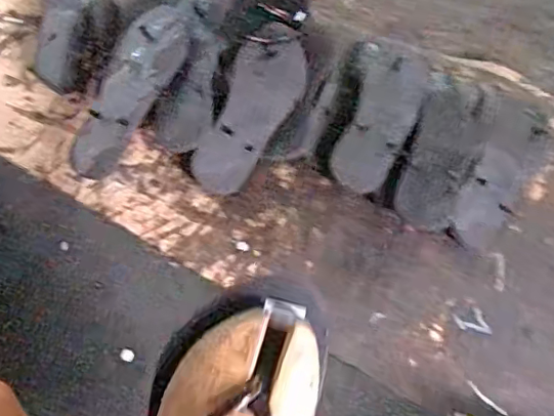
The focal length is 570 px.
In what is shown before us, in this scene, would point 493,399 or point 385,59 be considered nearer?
point 493,399

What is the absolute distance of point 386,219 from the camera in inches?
27.86

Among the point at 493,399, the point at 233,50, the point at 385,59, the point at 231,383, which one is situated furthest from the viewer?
the point at 385,59

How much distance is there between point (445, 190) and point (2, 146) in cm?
56.4

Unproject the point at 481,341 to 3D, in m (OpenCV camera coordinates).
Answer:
(0.223, 0.146, 0.657)

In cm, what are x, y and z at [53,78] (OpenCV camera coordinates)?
(-31.7, -18.4, 78.1)

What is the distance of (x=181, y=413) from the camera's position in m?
0.32

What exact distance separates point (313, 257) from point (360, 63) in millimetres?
285

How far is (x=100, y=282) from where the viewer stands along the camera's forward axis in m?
0.63

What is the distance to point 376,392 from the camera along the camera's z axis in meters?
0.61

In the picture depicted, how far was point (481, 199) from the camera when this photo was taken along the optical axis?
2.327 ft

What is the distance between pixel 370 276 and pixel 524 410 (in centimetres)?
20.3

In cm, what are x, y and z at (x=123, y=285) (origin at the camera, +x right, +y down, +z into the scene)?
(-17.3, 8.6, 63.4)

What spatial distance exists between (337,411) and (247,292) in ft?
1.01

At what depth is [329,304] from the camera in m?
0.66

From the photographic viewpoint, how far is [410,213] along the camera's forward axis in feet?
2.32

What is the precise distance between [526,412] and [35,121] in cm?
68.0

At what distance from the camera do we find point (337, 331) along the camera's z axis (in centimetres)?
64.2

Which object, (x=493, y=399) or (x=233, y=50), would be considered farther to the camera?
(x=233, y=50)

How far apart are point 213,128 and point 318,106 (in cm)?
15.0

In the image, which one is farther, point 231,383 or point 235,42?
point 235,42

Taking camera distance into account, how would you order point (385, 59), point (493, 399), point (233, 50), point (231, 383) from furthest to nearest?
point (385, 59) > point (233, 50) > point (493, 399) > point (231, 383)

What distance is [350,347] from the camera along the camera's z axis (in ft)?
2.08
